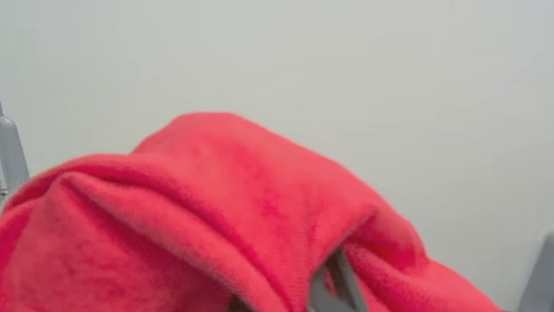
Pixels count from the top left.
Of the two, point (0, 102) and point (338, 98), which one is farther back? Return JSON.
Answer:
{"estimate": "point (0, 102)"}
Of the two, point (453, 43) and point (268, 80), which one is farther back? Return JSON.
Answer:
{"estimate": "point (268, 80)"}
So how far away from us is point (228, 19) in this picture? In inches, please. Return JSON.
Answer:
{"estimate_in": 27.2}
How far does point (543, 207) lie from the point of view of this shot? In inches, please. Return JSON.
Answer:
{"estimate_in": 24.9}
